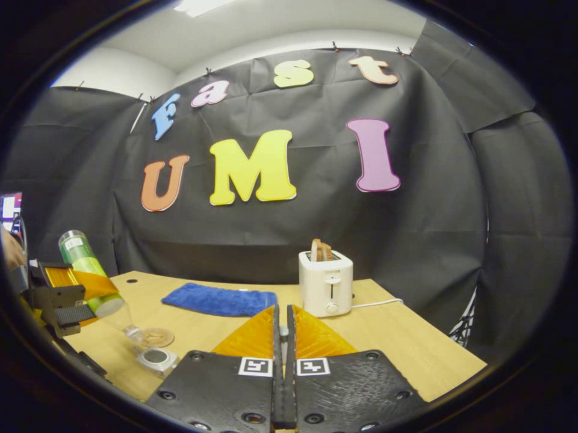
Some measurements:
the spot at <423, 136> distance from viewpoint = 57.2 cm.
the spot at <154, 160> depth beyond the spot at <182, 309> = 38.6 cm.
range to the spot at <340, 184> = 65.0 cm.
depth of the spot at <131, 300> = 46.8 cm.
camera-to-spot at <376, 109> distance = 62.1 cm.
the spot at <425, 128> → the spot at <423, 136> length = 4.8 cm.
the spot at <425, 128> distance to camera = 56.7 cm.
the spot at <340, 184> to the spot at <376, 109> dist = 40.0 cm.
